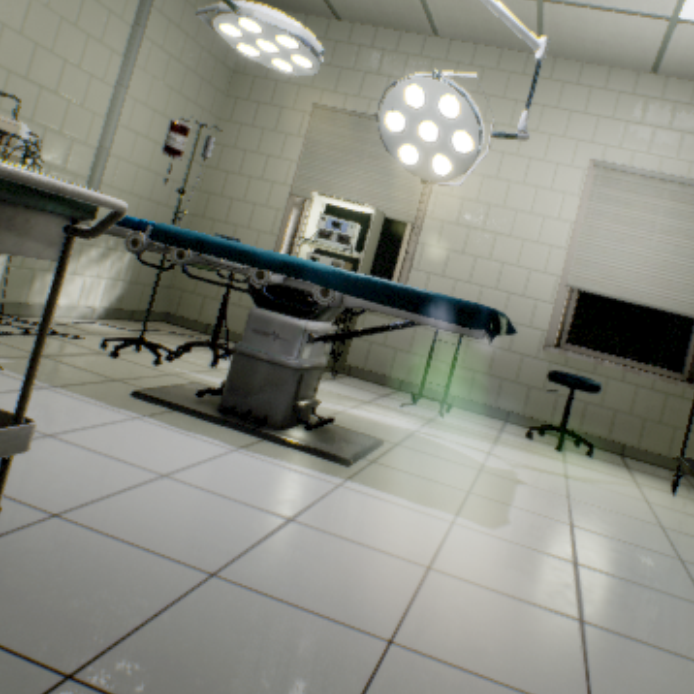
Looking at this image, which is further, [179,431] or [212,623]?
[179,431]

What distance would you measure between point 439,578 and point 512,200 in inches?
160

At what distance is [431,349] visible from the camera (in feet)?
17.1

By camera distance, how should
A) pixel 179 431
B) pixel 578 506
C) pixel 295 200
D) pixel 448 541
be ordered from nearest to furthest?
pixel 448 541, pixel 179 431, pixel 578 506, pixel 295 200

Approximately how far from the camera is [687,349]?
501cm

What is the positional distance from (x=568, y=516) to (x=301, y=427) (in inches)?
56.4

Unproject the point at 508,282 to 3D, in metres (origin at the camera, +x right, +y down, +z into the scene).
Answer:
(1.47, -0.60, 5.37)

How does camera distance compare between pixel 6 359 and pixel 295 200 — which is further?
pixel 295 200

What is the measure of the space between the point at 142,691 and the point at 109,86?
469cm

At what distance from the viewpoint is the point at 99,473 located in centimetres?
231

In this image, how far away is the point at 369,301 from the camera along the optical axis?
2874 millimetres

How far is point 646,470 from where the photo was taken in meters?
4.72

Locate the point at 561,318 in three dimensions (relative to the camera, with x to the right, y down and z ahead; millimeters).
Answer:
(1905, -259, 5259)

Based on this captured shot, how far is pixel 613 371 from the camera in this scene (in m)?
5.10

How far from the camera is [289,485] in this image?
2598 mm

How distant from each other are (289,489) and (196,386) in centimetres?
143

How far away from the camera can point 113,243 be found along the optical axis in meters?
5.51

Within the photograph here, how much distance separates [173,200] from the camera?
19.8 ft

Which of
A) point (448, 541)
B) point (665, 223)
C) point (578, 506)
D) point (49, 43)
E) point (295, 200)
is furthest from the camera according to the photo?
point (295, 200)

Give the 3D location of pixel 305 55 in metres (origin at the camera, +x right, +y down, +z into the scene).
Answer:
(-0.22, -1.63, 3.35)

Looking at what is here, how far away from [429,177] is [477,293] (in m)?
2.16

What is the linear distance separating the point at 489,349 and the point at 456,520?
3028mm

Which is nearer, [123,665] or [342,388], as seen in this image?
[123,665]
